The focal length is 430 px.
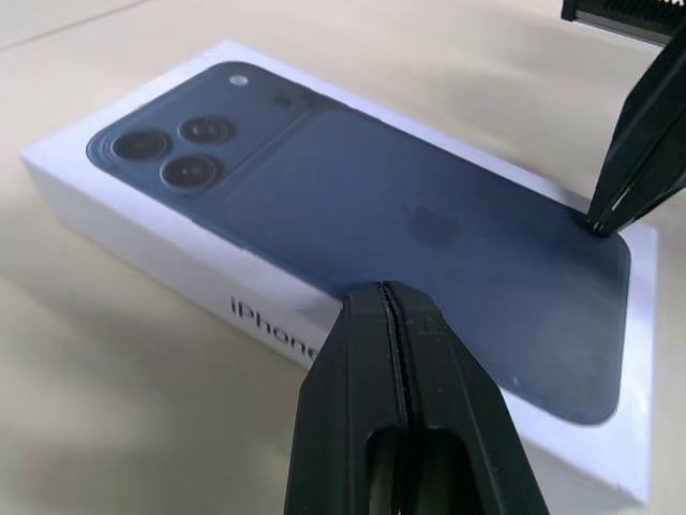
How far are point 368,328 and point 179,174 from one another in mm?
73

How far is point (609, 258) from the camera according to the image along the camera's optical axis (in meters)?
0.12

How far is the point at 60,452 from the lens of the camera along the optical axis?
101 mm

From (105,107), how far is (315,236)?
0.265 feet

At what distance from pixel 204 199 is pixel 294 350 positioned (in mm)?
46

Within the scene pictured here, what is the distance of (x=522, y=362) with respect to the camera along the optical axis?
0.319 feet

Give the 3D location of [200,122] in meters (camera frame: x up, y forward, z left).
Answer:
(0.042, 0.129, 0.044)

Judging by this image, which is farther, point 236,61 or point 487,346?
point 236,61

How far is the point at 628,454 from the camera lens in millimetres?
88

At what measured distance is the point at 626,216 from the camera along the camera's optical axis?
12.8 cm

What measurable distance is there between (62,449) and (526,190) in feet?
0.48

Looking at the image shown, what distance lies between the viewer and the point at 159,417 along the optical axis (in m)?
0.11

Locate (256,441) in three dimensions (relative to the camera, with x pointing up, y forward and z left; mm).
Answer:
(-46, 108, 23)

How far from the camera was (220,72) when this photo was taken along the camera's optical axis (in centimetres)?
14.6

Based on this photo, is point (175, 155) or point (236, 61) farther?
point (236, 61)

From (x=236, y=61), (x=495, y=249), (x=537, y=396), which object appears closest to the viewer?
(x=537, y=396)

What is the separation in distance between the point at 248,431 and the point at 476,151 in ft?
0.37

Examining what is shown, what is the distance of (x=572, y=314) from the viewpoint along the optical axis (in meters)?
0.11

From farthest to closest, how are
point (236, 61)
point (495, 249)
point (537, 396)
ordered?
point (236, 61) → point (495, 249) → point (537, 396)

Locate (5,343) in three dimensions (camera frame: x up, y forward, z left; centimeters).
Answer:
(-2.2, 11.3, 9.2)

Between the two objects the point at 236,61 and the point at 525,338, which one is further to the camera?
the point at 236,61

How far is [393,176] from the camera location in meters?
0.13

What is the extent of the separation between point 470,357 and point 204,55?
141 millimetres
